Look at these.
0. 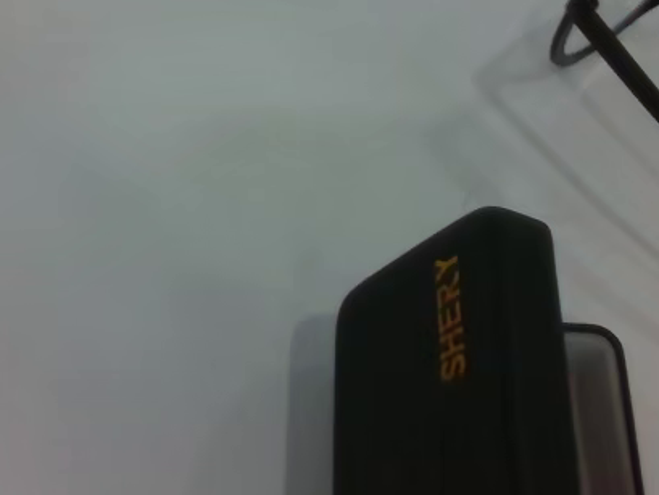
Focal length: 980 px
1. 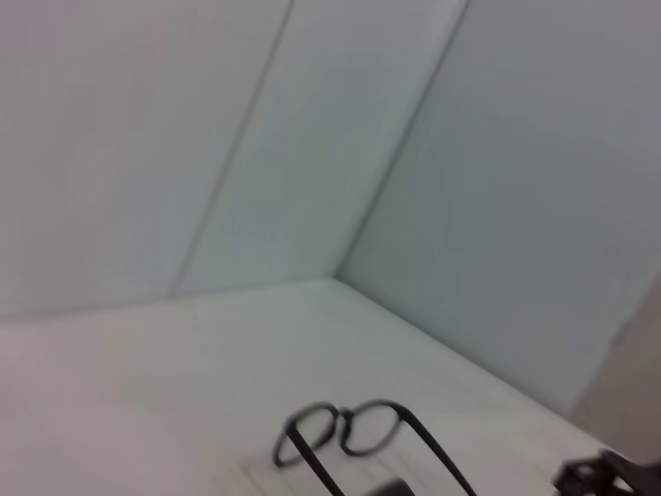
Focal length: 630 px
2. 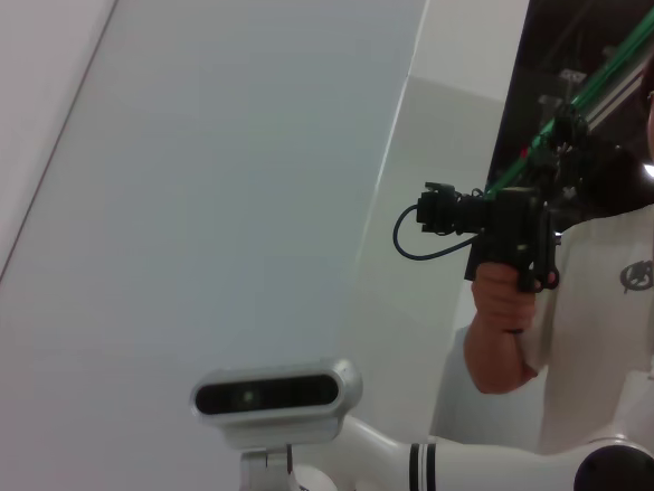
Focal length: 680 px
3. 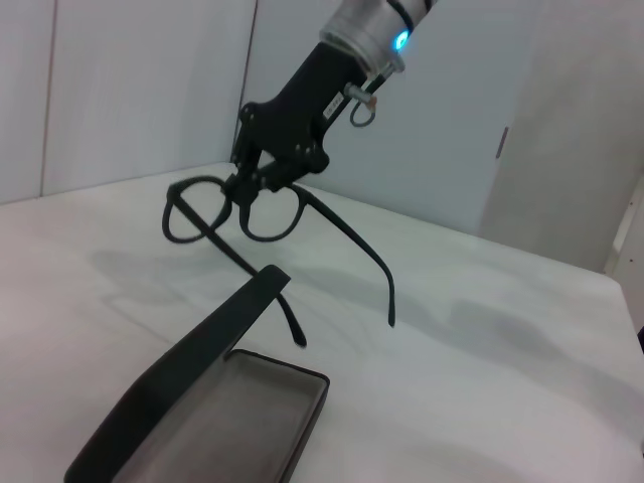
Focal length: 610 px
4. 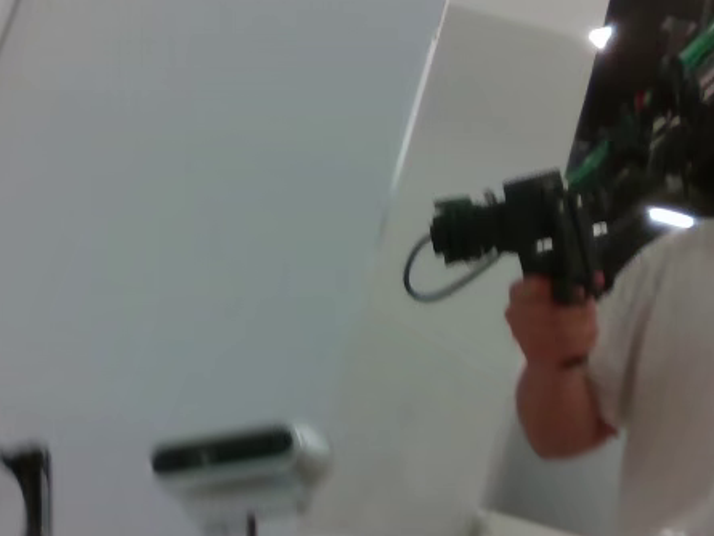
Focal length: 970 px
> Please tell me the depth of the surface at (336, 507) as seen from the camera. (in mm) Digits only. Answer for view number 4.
1910
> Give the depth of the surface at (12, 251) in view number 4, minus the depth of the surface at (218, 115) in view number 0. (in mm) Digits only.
537
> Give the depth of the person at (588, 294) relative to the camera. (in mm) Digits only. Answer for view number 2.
1079
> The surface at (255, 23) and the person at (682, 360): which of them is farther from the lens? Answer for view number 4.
person at (682, 360)
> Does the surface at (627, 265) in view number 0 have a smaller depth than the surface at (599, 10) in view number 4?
yes
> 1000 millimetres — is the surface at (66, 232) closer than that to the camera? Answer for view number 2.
yes
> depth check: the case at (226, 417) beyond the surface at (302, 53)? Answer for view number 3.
no
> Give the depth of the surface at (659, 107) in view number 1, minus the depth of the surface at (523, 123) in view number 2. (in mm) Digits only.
-4787
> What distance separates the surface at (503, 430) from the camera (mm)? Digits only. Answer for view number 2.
2045
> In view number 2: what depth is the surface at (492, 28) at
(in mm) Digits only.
2264
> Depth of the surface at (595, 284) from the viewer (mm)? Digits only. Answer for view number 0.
305
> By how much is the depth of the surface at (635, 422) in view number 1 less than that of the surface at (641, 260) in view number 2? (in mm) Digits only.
225
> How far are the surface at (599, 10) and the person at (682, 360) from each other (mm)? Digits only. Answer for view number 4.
1349
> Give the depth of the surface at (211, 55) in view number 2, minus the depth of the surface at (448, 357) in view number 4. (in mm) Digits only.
-1152
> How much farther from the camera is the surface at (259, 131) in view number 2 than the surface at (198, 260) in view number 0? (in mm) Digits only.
549
